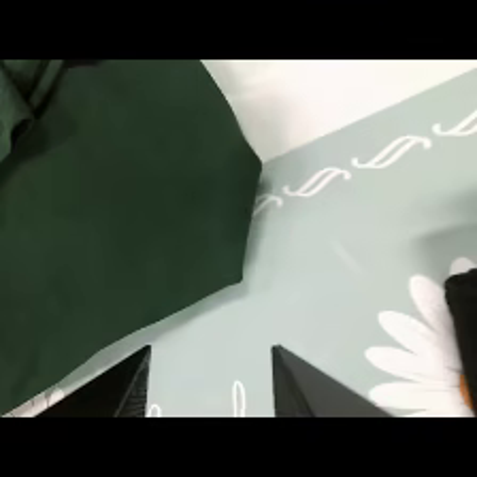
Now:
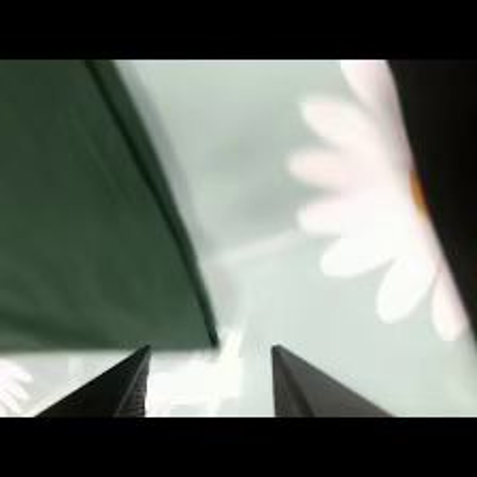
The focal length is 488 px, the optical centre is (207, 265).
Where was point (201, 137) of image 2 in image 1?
[302, 323]
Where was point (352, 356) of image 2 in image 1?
out of view
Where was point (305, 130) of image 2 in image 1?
[384, 333]
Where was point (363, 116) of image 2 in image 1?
[429, 331]
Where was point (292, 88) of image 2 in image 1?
[377, 303]
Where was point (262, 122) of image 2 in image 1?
[352, 322]
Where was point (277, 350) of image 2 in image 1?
on the gripper
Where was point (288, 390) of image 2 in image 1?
on the gripper
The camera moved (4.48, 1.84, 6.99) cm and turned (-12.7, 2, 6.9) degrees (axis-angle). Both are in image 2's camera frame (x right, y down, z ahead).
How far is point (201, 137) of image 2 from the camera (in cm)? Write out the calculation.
In image 1: (302, 323)
Lens distortion: small
Without the rotation = (302, 323) rotated by (12.7, -2, -6.9) degrees = (284, 204)
Disparity in x = 284 − 201 = 83 px
Pixels from centre = 284 − 207 = 77 px
Depth = (focal length × move right − pixels from centre × move ahead) / disparity = (488 × 4.48 − 77 × 6.99) / 83 = (2186.24 − 538.23) / 83 = 1648.01 / 83 = 19.9 cm
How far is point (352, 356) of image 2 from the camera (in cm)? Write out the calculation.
In image 1: out of view, so can't triangulate
Estimated depth ≈ 22.0 cm
